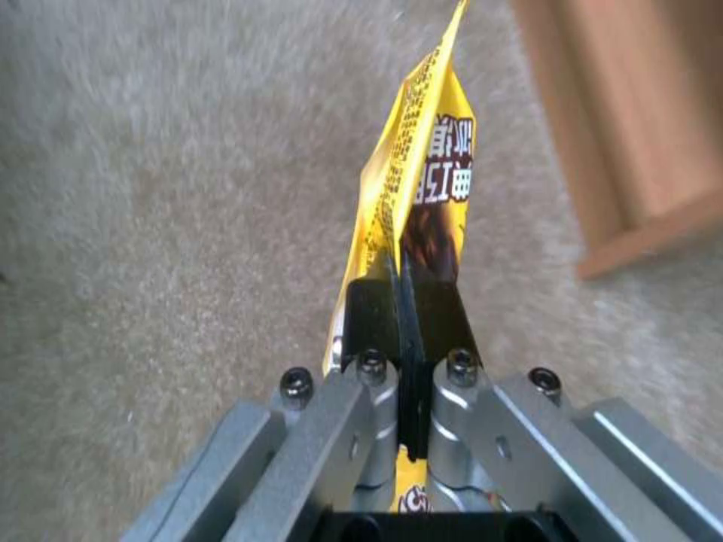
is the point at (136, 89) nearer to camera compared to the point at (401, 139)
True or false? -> False.
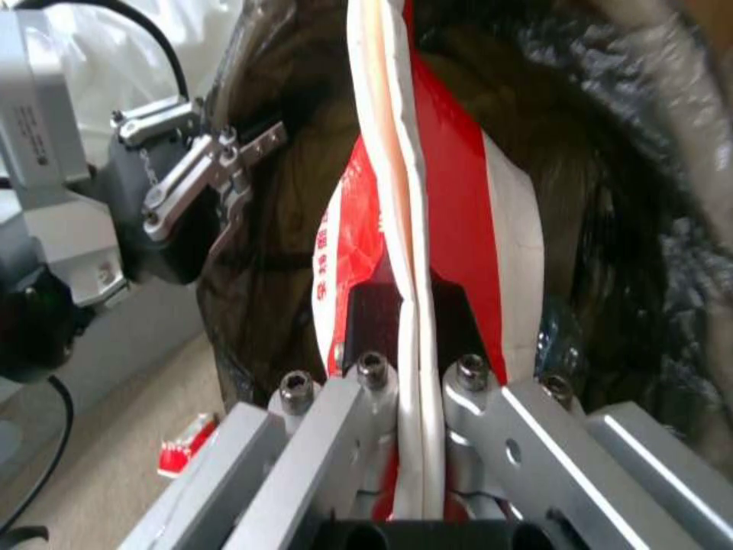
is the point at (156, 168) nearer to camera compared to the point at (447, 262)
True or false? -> False.
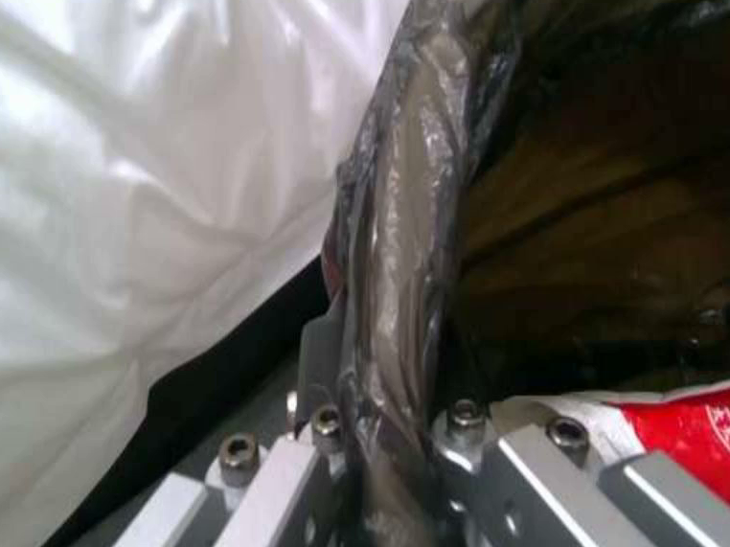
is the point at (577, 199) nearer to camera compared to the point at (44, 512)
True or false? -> True.
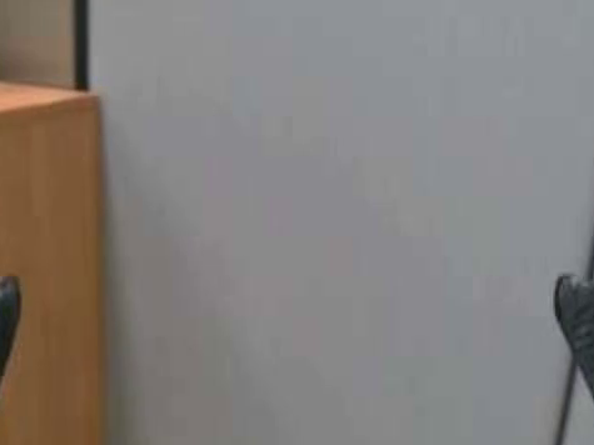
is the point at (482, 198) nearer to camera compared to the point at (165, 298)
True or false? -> True.
